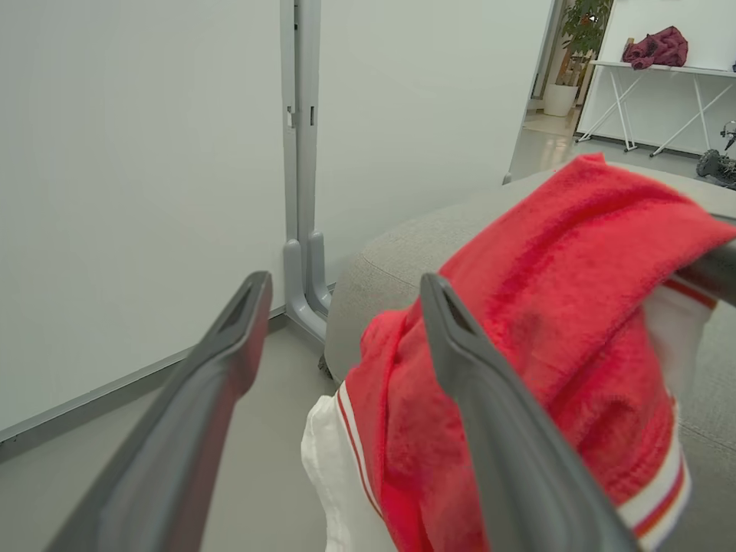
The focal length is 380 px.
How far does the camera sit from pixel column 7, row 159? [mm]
Roughly 386 mm

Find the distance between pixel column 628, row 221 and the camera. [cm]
Roughly 13.1 cm

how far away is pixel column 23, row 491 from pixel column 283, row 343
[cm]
Roughly 49.9 cm

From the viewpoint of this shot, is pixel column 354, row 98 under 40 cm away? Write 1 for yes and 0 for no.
0

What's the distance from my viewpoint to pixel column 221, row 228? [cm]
Roughly 64.2 cm

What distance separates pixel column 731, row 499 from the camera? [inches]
Roughly 12.5 in

